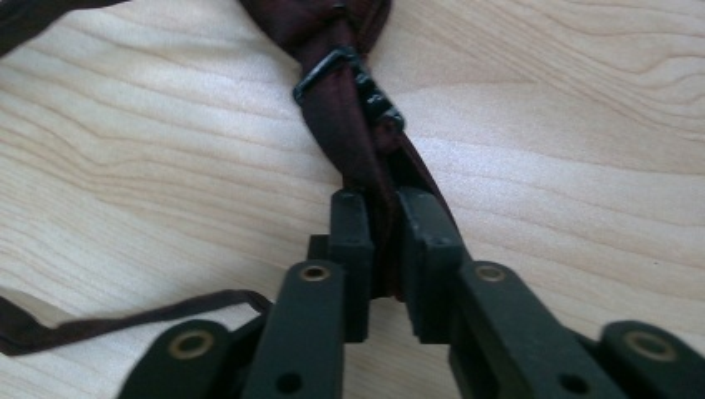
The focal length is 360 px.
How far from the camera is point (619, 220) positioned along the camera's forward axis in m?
0.12

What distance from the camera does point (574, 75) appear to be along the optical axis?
116 mm

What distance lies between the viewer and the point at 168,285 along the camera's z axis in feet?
0.37

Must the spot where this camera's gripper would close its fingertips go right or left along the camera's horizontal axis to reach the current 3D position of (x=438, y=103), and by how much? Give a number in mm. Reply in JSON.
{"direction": "right", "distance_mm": 19}

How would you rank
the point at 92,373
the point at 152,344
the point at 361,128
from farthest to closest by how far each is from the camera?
the point at 92,373, the point at 361,128, the point at 152,344

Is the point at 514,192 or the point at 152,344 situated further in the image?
the point at 514,192

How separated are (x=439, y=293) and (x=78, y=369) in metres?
0.12

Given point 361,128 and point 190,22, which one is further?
point 190,22

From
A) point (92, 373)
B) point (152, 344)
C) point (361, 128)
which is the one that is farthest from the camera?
point (92, 373)

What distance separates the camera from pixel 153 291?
113mm

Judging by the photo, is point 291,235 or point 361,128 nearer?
point 361,128

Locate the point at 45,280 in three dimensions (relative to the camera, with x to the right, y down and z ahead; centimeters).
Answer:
(-9.6, 2.5, 11.3)

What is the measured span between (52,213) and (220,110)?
6.2cm

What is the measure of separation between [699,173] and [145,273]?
0.18m

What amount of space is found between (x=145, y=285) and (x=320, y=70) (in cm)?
8.5

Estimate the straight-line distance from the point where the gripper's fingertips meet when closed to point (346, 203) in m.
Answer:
0.03

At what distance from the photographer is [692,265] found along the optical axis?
0.12 m

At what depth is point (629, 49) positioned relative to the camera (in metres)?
0.12

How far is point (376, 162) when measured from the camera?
0.09 metres

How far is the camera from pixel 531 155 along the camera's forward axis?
4.54 inches

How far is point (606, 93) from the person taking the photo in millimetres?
116

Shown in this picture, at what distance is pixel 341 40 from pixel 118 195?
8.4 cm

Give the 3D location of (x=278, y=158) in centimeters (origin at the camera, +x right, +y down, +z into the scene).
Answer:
(-2.3, -1.3, 11.4)

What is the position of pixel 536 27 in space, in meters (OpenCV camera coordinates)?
(0.060, -0.056, 0.116)

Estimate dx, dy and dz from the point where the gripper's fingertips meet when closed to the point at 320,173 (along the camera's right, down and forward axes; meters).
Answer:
(-0.019, -0.017, 0.002)

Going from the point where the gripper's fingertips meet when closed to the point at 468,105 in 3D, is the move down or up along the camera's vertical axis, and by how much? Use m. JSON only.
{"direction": "up", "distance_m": 0.039}

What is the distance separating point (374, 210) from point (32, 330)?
0.372 ft
